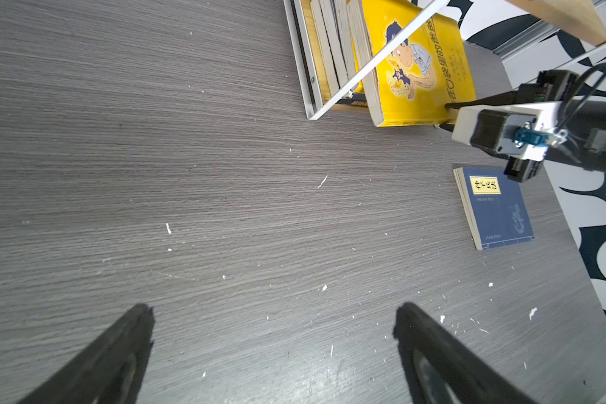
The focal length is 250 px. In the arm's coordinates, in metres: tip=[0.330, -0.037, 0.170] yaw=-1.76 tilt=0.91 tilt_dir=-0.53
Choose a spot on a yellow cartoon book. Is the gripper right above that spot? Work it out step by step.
Yellow cartoon book: at (411, 60)
Where the gripper would land: (201, 298)
Error right in the picture ≈ 0.217 m
Error up in the picture ≈ 0.250 m
Picture right, in the arm's axes = (cos(yaw), sin(yaw)) = (cos(-1.76), sin(-1.76)) = (-0.188, -0.982)
Picture up, in the arm's axes = (-sin(yaw), cos(yaw)) = (0.982, -0.188)
Move = error right × picture right + error up × picture up = 0.217 × (-0.188, -0.982) + 0.250 × (0.982, -0.188) = (0.205, -0.260) m
Goal = tip + move = (0.330, -0.037) + (0.205, -0.260) = (0.535, -0.297) m
Length of the move = √(0.205² + (-0.260)²) = 0.331 m
Lined up (within 0.02 m)? 0.331 ≥ 0.02, so no
